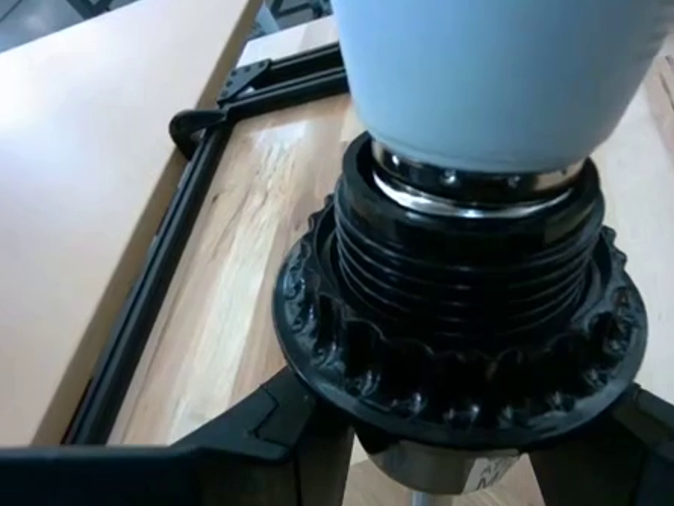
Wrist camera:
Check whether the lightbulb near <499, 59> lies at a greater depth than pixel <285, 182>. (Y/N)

N.

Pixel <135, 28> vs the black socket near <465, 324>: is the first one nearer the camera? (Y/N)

N.

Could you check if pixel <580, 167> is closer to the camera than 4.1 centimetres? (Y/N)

N.

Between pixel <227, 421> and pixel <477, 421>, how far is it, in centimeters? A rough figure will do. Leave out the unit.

3

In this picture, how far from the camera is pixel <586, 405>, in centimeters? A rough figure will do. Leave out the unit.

6

